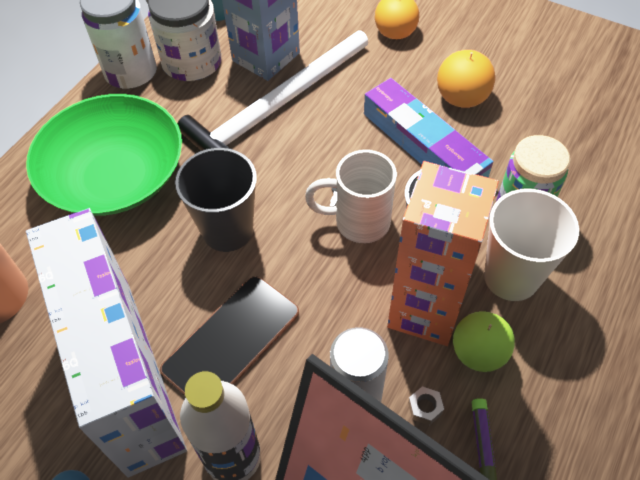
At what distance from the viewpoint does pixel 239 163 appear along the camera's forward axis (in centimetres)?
80.7

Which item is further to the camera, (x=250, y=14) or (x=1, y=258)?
(x=250, y=14)

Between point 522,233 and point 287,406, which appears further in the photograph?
point 522,233

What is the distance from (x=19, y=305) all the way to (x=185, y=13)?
1.391ft

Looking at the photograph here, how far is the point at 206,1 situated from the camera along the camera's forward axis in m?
0.929

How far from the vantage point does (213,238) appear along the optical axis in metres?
0.817

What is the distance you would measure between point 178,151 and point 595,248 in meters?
0.522

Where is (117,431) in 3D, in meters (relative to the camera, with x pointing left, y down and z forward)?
(0.176, 0.166, 0.607)

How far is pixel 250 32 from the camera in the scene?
3.105ft

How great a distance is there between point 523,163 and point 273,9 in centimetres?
38.8

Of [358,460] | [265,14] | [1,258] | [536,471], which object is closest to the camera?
[358,460]

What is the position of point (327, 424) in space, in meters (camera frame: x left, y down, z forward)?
(-0.006, 0.149, 0.565)

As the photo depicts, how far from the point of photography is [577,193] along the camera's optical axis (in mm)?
887

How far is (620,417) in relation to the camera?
730 mm

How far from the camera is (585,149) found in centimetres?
92.5

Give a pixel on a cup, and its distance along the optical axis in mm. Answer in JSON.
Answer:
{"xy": [219, 189], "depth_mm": 848}

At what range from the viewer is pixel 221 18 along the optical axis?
1.072 metres

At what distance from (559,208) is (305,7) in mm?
549

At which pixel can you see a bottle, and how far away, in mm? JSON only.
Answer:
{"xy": [220, 427], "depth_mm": 579}
